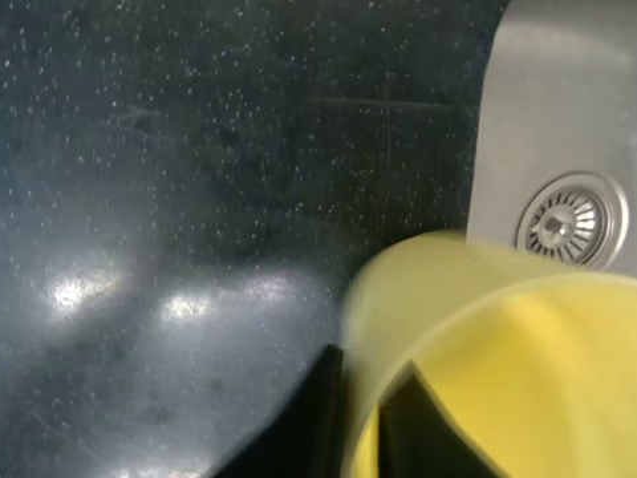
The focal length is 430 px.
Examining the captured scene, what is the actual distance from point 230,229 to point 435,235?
0.240 feet

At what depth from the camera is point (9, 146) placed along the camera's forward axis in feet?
0.41

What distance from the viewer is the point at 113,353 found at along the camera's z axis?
0.14 m

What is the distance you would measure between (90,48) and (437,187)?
11.5 centimetres

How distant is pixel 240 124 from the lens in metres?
0.14

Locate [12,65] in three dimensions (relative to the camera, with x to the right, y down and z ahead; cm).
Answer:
(-8.3, -4.7, 12.0)

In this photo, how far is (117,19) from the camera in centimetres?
12.2

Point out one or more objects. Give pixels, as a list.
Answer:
- yellow plastic cup (562, 365)

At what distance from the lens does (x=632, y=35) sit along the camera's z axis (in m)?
0.15

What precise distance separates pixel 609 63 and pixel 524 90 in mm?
36

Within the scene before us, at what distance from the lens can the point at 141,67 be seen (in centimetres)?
12.6

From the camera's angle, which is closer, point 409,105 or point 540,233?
point 409,105

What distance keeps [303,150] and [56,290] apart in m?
0.09

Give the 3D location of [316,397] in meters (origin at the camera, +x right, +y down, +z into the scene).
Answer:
(0.000, 0.028, 0.076)

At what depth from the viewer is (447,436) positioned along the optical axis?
0.218ft

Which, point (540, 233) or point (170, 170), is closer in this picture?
point (170, 170)

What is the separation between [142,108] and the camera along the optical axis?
129 mm

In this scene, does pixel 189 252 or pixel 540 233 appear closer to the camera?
pixel 189 252
